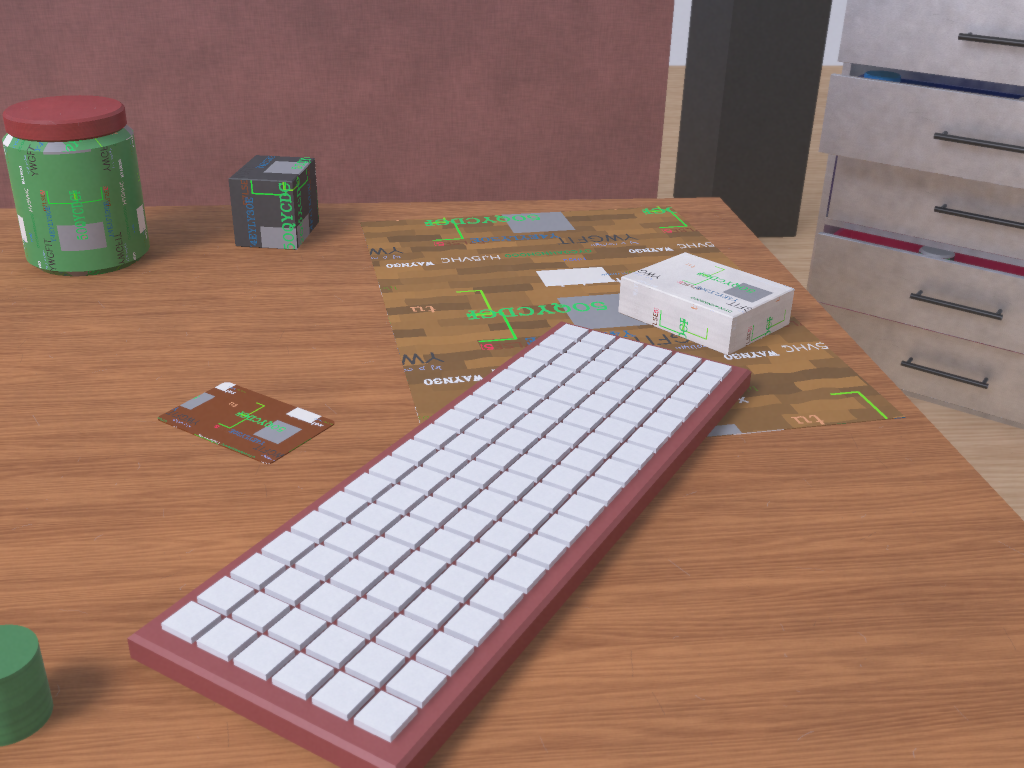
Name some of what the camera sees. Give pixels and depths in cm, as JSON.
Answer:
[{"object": "box", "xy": [706, 302], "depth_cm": 68.4}, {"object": "card", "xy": [247, 422], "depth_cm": 58.8}]

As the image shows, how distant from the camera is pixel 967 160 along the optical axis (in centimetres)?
180.0

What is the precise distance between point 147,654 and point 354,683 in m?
0.087

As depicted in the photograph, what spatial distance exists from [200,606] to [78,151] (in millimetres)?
431

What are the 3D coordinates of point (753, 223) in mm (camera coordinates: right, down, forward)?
(676, -449, 2959)

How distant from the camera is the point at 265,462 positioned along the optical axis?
1.811 ft

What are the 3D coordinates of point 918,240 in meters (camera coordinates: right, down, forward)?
(0.780, -0.275, 2.028)

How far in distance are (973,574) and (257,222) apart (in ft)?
1.878

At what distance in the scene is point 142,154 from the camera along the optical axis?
1150mm

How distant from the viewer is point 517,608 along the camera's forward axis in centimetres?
43.2

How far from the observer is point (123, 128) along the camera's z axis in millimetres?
763

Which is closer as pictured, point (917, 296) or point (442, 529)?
point (442, 529)

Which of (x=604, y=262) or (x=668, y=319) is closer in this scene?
(x=668, y=319)

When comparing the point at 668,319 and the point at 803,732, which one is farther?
the point at 668,319

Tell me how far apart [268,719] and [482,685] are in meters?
0.079

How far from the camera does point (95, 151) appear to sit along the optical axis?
73.5cm

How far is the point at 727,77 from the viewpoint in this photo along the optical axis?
2.759m

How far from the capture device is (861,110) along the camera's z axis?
1.872 m
